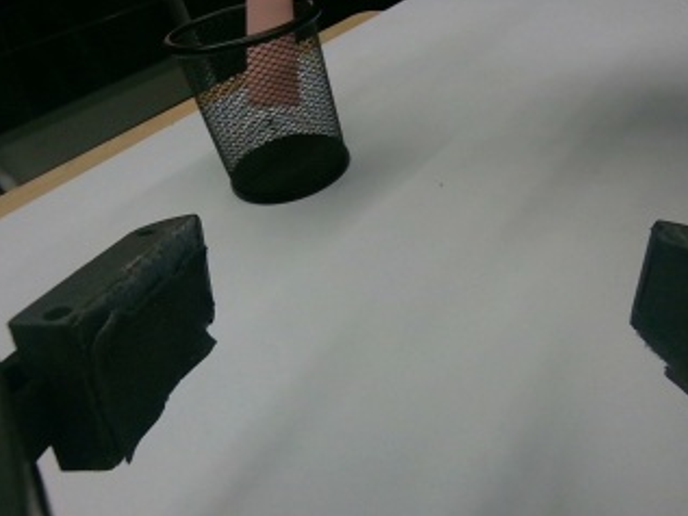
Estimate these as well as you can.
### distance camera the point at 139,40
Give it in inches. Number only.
69.6

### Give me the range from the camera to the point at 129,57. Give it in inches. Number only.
69.2

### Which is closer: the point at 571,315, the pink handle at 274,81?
point at 571,315

